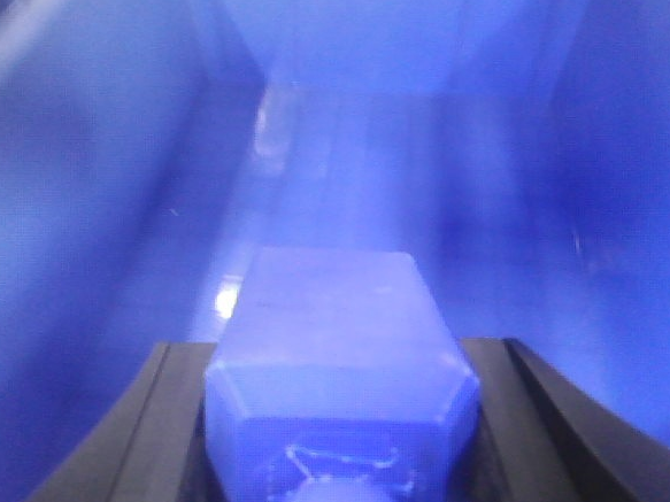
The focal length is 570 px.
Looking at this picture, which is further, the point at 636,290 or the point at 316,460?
the point at 636,290

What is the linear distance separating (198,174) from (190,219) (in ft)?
0.16

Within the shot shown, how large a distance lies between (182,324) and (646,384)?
0.26 metres

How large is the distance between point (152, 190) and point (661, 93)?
32.7 cm

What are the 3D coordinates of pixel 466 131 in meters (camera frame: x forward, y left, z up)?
(0.470, -0.109, 0.099)

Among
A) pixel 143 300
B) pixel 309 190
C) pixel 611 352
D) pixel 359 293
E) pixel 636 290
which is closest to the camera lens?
pixel 359 293

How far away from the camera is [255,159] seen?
45.1 cm

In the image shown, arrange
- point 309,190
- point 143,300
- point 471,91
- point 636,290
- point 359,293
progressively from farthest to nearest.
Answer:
point 471,91 > point 309,190 > point 143,300 > point 636,290 > point 359,293

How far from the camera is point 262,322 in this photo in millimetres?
93

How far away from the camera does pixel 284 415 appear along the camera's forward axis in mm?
80

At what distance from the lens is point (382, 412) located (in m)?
0.08

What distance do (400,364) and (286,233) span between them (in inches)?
12.81

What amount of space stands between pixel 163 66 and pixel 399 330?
38.1cm

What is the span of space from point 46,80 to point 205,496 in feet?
0.87

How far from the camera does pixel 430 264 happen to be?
1.271 feet

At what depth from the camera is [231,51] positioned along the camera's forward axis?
19.03 inches

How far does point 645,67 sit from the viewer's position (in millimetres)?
327

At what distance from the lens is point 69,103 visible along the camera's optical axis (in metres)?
0.30

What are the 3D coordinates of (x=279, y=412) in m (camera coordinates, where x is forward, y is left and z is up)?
(0.080, 0.008, -0.022)

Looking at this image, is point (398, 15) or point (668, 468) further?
point (398, 15)

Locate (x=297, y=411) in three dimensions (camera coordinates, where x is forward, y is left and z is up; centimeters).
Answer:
(8.0, 0.5, -2.2)

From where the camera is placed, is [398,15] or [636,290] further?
[398,15]

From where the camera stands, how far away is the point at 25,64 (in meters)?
0.27
